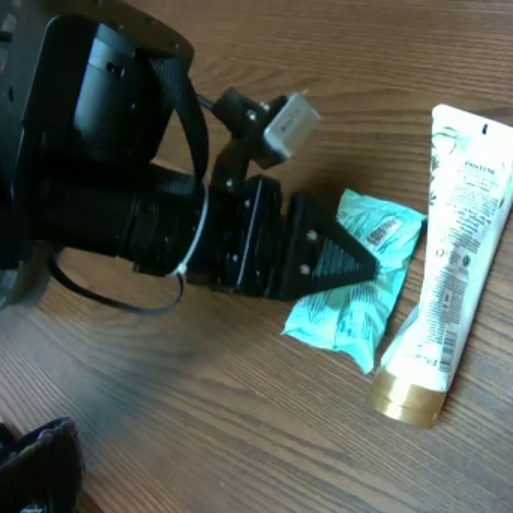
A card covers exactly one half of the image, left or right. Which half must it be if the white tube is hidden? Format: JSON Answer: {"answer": "right"}
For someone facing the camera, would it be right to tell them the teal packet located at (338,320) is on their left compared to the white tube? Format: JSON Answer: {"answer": "no"}
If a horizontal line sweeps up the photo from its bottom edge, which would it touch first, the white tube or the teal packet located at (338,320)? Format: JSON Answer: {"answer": "the teal packet"}
